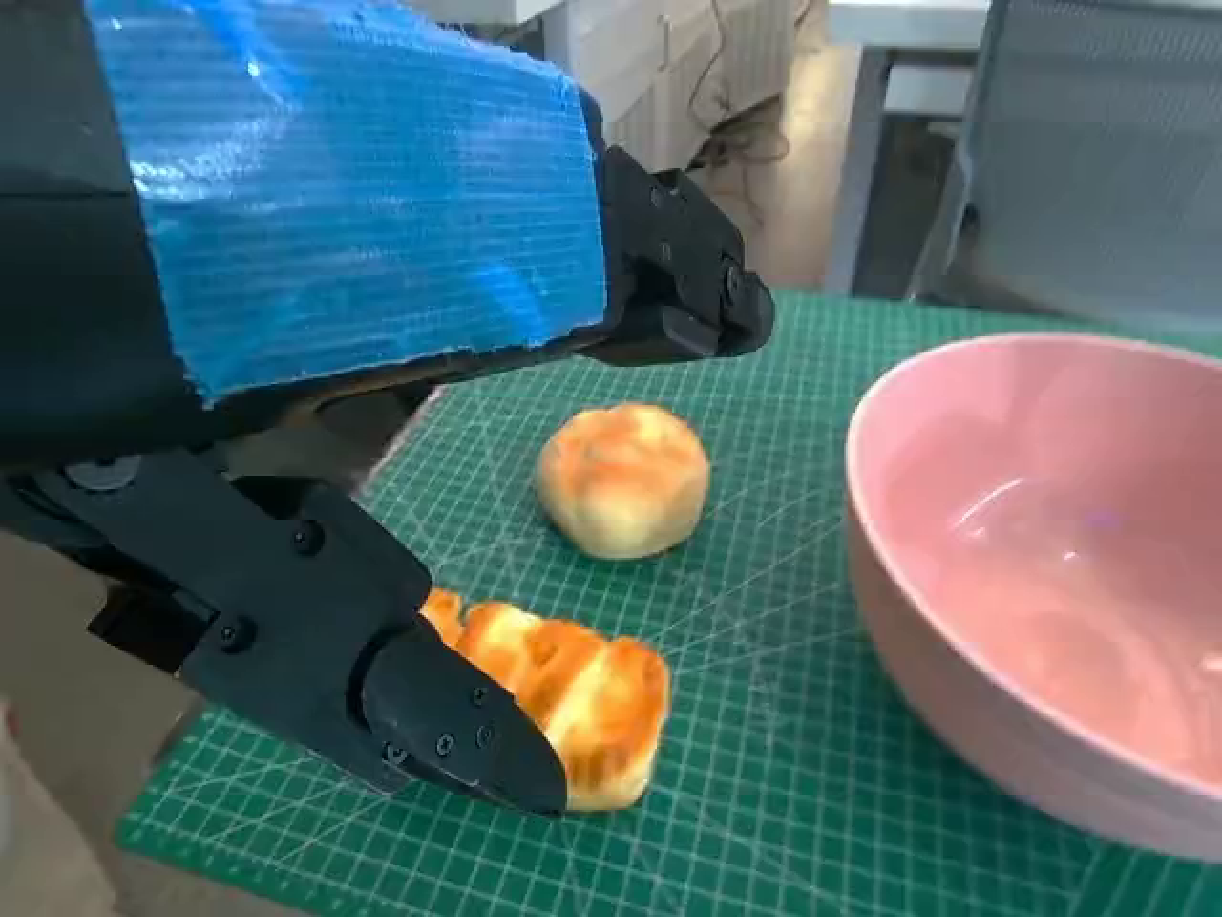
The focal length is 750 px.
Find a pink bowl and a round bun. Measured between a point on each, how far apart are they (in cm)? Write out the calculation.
Pink bowl: pixel (1039, 574), depth ≈ 31.6 cm
Round bun: pixel (623, 476), depth ≈ 31.5 cm
Gap across the image ≈ 18.2 cm
Depth gap = 31.6 - 31.5 = 0.1 cm
Distance = √(gap across the image² + depth gap²) = √(18.2² + 0.1²) = 18.2 cm
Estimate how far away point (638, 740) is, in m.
0.233
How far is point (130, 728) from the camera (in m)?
1.059
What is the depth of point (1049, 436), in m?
0.314
